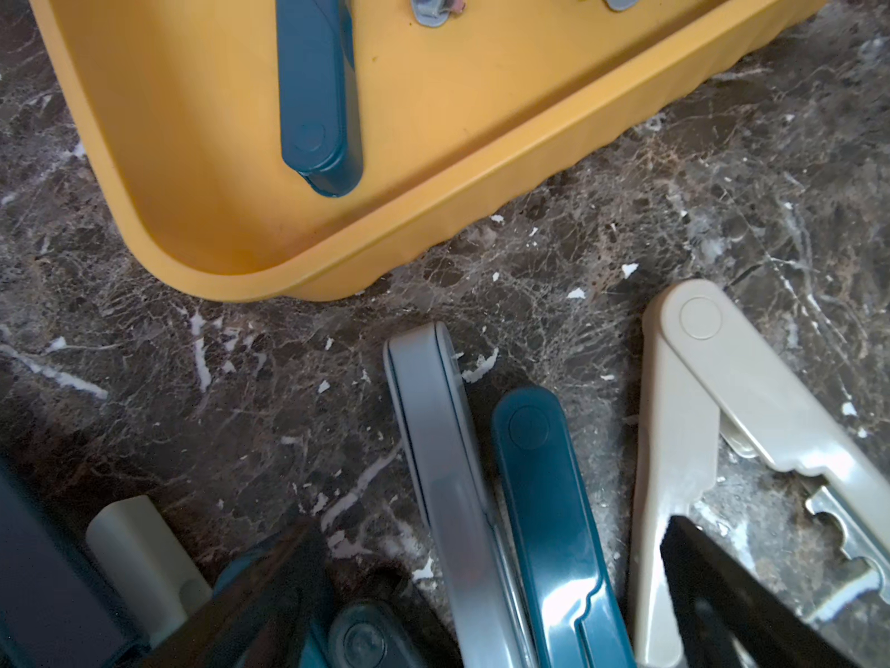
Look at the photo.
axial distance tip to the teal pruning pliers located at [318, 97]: 6 in
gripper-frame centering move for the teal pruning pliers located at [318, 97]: 3 in to the left, 4 in up
